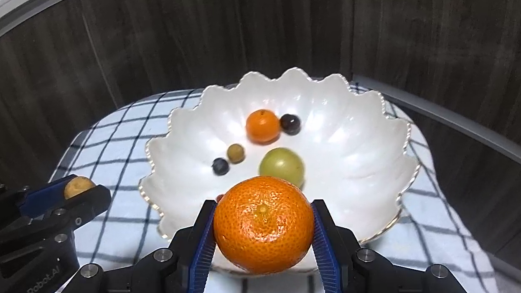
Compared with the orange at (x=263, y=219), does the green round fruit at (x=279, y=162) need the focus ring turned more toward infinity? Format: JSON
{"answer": "yes"}
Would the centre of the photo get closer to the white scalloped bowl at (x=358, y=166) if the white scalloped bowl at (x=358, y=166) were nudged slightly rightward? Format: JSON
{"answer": "no"}
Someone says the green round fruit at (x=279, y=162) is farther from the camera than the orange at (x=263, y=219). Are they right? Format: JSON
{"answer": "yes"}
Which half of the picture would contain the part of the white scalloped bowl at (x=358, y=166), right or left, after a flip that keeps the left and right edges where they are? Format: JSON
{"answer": "right"}
